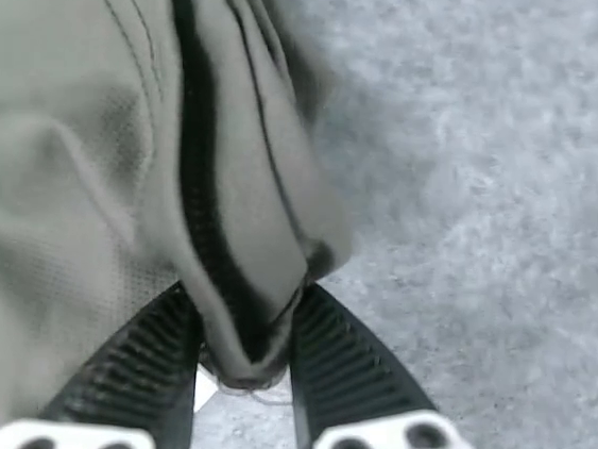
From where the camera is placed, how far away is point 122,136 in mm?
113

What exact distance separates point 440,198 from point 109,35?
10.2 cm

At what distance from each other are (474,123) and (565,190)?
1.45 inches

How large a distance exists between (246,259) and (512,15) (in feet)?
0.33

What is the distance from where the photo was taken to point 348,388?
0.09m

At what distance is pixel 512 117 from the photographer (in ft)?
0.48

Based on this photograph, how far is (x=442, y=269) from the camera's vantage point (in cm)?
15.7

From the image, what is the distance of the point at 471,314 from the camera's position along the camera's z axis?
16.2 centimetres

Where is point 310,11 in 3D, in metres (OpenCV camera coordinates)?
(0.003, -0.059, 0.132)

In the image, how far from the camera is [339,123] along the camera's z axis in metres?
0.14

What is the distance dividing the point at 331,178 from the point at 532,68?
65 millimetres

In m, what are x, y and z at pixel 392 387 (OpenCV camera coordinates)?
(0.017, 0.030, 0.092)

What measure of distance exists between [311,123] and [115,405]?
0.09 m

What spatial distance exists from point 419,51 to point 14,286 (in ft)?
0.41

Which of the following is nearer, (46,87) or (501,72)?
(46,87)

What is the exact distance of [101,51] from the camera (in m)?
0.11

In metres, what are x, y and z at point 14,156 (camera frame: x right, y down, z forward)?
(-0.068, -0.016, 0.113)

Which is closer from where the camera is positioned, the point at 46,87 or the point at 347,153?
the point at 46,87

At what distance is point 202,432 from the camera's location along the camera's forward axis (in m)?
0.17

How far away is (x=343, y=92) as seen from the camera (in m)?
0.14

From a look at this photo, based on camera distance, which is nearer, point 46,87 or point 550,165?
point 46,87
